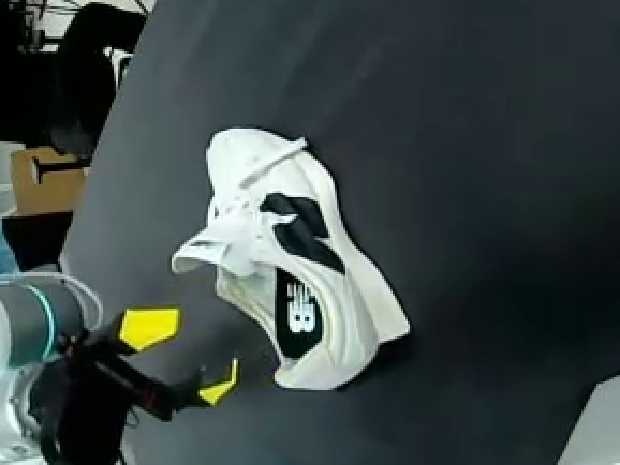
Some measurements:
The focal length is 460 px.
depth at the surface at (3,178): 3.072 metres
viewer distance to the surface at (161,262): 0.696 metres
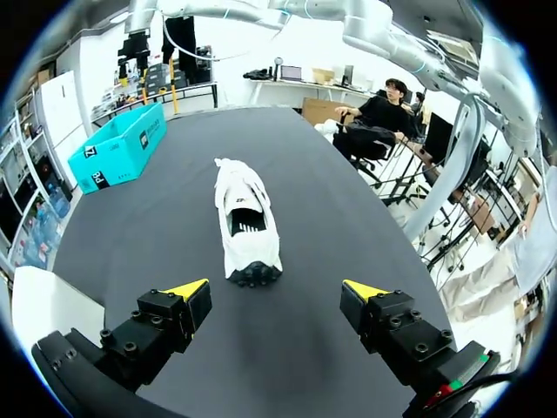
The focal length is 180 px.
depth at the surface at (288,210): 0.395 metres
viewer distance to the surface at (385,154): 1.395 metres
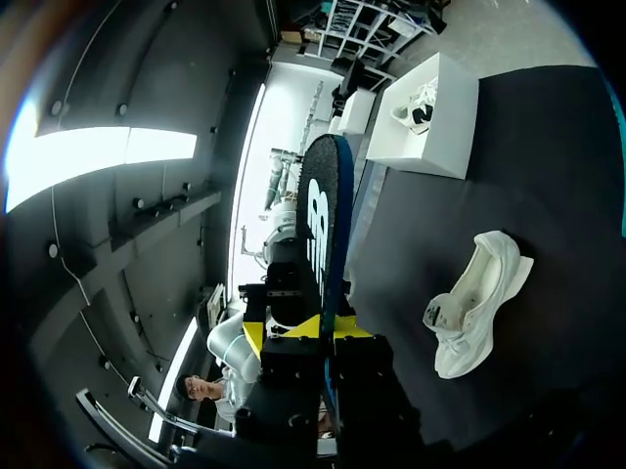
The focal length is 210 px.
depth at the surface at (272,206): 1.565 metres
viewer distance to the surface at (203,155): 3.686 metres
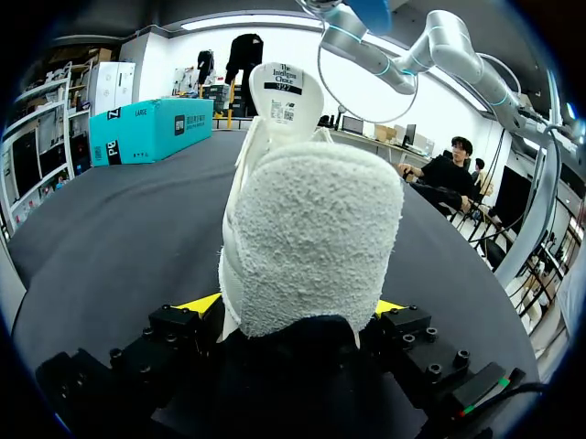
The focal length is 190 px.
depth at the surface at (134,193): 0.231 metres
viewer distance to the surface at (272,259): 0.061 metres
